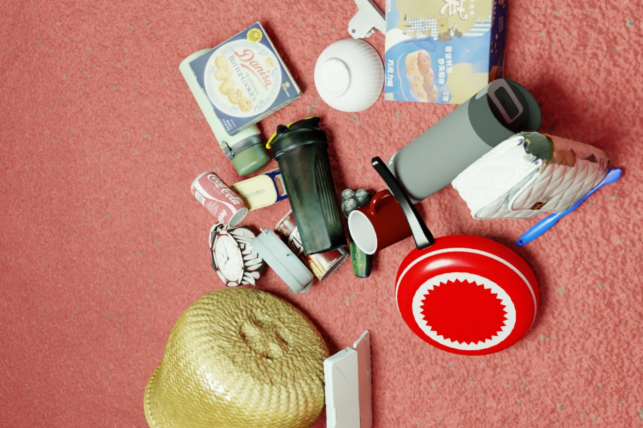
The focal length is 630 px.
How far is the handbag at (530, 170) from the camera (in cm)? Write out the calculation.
Edges: (474, 218), (587, 144)
True size across the view ≈ 17.0 cm
Size in the image = sqrt((587 - 474)^2 + (218 - 144)^2) = 135 px
Distance = focal length * true size / size in the image = 630 * 17.0 / 135 = 79.3 cm
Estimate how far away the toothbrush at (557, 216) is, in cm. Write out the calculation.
Edges: (517, 244), (621, 169)
True size across the view ≈ 17.9 cm
Size in the image = sqrt((621 - 517)^2 + (244 - 169)^2) = 128 px
Distance = focal length * true size / size in the image = 630 * 17.9 / 128 = 88.1 cm
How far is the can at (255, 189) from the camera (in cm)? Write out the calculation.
Edges: (231, 189), (280, 172)
True size across the view ≈ 9.1 cm
Size in the image = sqrt((280 - 231)^2 + (189 - 172)^2) = 52 px
Distance = focal length * true size / size in the image = 630 * 9.1 / 52 = 110.2 cm
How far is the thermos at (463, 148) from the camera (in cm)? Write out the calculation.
Edges: (397, 178), (532, 95)
True size across the view ≈ 21.7 cm
Size in the image = sqrt((532 - 397)^2 + (178 - 95)^2) = 158 px
Distance = focal length * true size / size in the image = 630 * 21.7 / 158 = 86.5 cm
